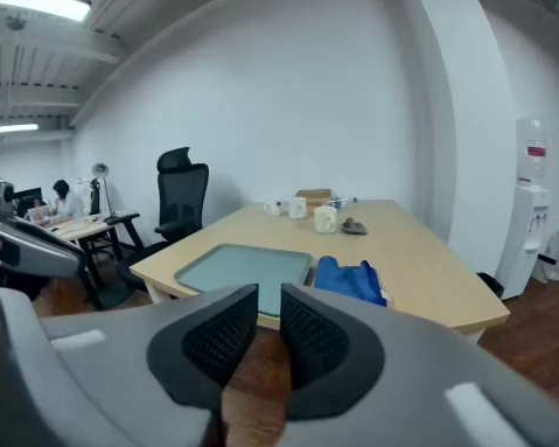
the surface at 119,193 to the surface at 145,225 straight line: 0.736 m.
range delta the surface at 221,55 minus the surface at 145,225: -0.804 m.
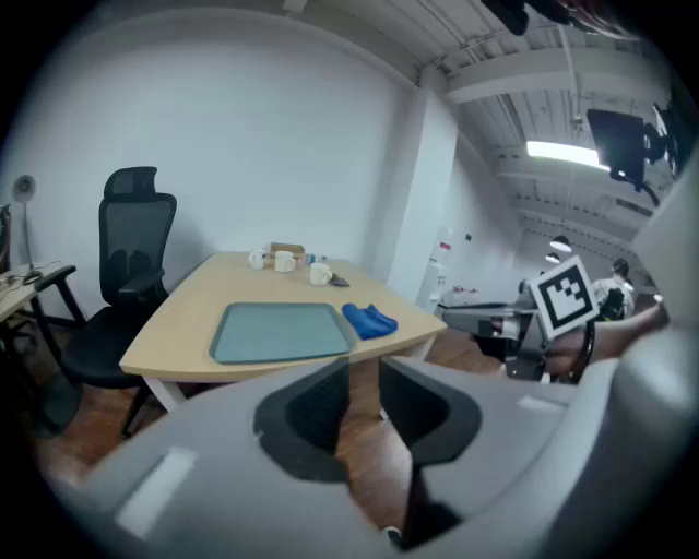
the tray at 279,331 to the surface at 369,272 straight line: 1.239 m.
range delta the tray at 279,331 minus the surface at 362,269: -1.121 m.
